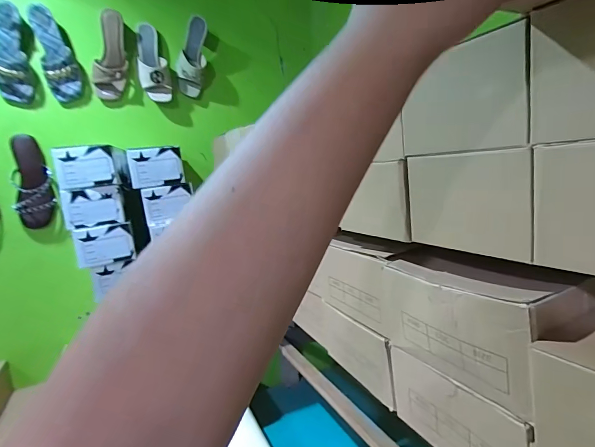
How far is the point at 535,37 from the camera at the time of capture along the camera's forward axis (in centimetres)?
27.2

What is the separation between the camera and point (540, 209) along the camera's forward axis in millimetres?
290

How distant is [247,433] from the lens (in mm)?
855

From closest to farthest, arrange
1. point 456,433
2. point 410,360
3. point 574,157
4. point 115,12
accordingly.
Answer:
point 574,157 < point 456,433 < point 410,360 < point 115,12

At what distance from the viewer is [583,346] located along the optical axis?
0.287 m

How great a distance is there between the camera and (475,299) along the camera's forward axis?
341 mm

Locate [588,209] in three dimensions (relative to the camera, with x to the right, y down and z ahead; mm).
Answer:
(210, -10, 264)

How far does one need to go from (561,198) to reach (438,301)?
0.152m

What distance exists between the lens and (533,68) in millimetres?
278

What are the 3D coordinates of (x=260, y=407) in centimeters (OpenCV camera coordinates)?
(-13.4, 67.0, 133.7)

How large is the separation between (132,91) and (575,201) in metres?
1.136

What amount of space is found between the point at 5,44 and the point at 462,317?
1.165 metres

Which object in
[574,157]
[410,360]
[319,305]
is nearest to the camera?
[574,157]

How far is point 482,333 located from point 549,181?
14.9 centimetres

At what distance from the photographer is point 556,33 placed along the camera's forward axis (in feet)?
0.851

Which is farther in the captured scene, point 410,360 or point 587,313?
point 410,360

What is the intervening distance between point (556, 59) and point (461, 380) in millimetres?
308

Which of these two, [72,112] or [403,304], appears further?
[72,112]

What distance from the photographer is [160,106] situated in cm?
113.5

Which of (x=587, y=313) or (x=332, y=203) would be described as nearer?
(x=332, y=203)

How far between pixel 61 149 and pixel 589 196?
94.1cm

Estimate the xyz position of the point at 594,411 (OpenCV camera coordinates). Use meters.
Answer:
(0.211, 0.133, 0.260)

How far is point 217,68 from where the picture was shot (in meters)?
1.214
